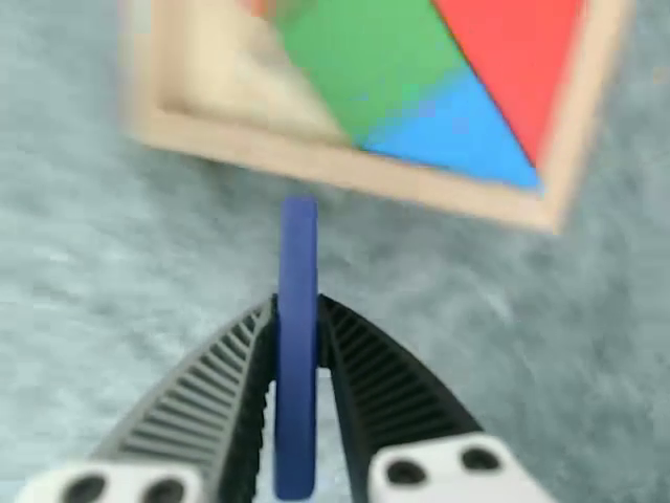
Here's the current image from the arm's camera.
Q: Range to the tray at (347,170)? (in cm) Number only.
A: 13.6
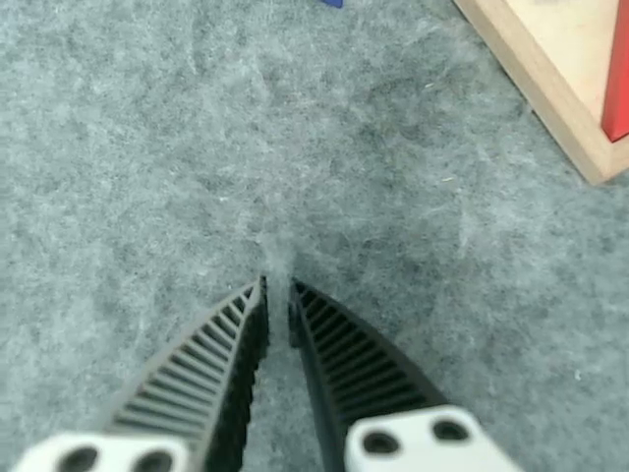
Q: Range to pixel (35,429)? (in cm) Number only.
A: 14.7
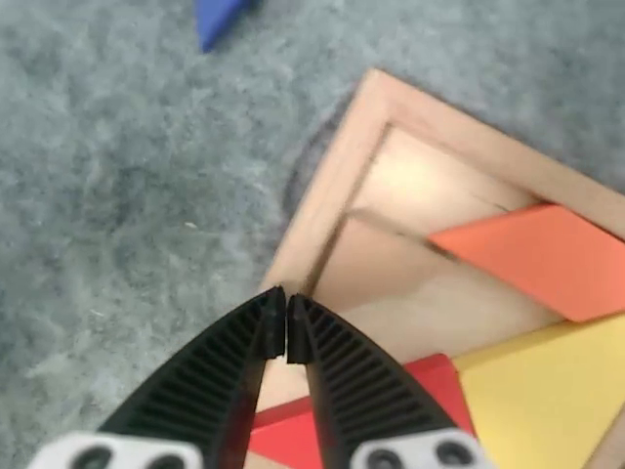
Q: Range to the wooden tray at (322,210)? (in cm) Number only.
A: 12.4
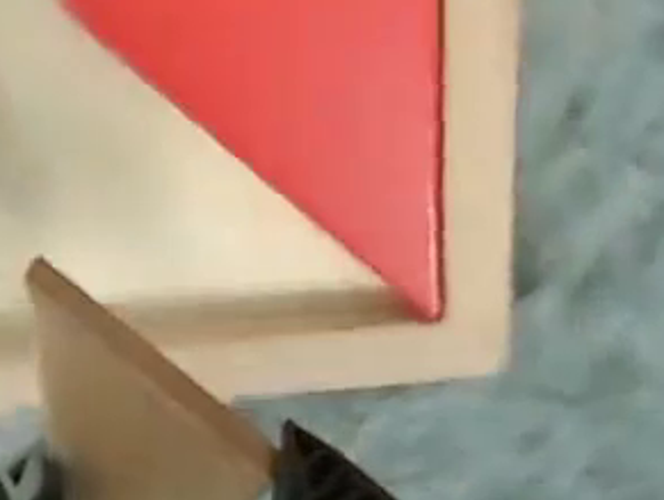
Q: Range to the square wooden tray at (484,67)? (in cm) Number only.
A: 14.5
